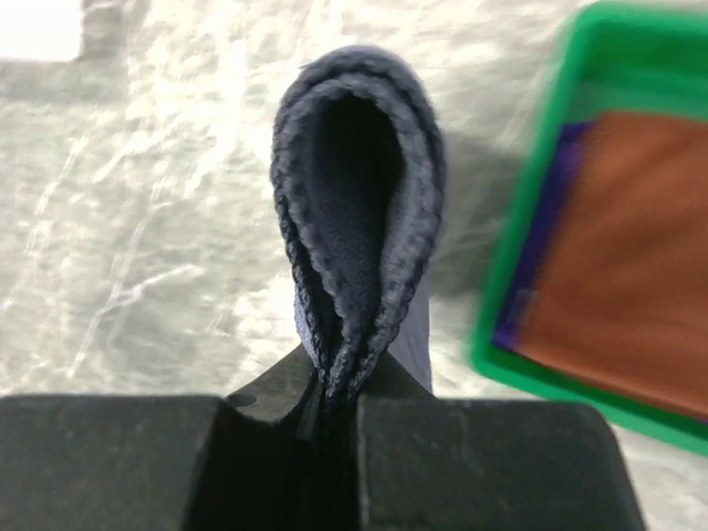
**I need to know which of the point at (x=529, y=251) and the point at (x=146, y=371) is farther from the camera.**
the point at (x=146, y=371)

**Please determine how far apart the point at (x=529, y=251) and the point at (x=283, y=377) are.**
24.2 cm

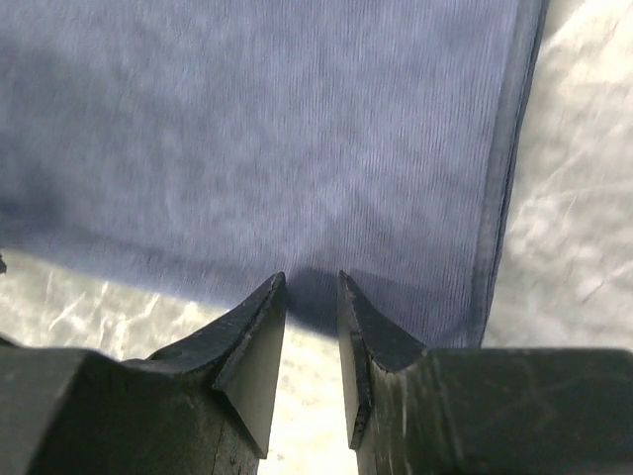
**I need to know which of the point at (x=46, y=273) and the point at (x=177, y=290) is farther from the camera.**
the point at (x=46, y=273)

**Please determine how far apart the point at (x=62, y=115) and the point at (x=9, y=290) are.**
14.7 cm

